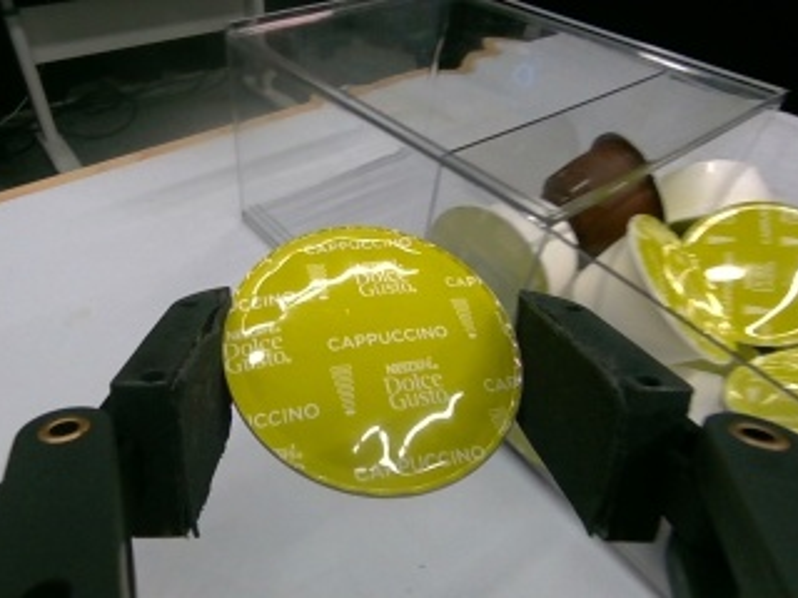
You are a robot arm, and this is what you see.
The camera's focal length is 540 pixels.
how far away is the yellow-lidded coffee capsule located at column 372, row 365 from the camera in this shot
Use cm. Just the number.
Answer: 9.3
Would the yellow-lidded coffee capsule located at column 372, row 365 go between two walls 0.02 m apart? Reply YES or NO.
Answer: NO
